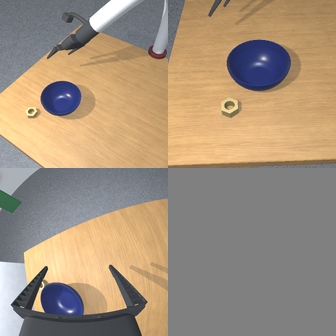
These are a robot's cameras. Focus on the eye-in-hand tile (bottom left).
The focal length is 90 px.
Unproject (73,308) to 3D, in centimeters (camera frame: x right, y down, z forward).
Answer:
(-3.3, 19.8, 25.5)

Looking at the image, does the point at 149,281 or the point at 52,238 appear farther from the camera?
the point at 52,238

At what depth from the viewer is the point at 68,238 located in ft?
1.00

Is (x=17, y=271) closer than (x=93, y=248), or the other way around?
(x=93, y=248)

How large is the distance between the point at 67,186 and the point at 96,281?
1644mm

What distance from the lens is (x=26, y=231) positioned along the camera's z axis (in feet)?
4.64

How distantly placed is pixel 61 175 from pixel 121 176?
4.323 ft

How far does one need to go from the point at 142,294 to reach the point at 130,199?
1.14m

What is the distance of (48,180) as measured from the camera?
4.978ft

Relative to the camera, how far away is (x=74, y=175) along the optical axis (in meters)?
1.25

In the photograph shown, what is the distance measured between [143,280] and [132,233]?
145mm

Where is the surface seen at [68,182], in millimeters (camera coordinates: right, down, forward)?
(-272, -1317, 1252)

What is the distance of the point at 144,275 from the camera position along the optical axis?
207mm

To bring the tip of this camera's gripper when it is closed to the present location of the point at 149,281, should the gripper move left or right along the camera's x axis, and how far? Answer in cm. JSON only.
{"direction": "right", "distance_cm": 20.9}

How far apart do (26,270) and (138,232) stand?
1.656 feet

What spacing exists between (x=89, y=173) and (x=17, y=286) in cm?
196.4

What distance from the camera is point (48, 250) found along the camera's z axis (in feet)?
1.07

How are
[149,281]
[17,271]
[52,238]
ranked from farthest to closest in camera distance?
1. [17,271]
2. [52,238]
3. [149,281]

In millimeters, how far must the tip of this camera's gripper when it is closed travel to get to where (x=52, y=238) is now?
234

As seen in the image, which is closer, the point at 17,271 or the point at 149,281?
the point at 149,281

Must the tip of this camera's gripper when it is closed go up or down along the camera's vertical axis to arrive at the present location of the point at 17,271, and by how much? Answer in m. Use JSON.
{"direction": "down", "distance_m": 0.131}

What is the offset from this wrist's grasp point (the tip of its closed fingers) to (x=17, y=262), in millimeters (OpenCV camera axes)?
(-1386, 192, 1265)

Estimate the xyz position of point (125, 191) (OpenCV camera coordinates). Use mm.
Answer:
(596, -836, 893)

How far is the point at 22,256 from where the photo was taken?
1357mm

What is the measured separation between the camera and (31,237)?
51.85 inches

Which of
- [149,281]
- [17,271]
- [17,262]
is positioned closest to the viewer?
[149,281]

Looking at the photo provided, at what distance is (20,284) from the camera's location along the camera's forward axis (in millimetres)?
527
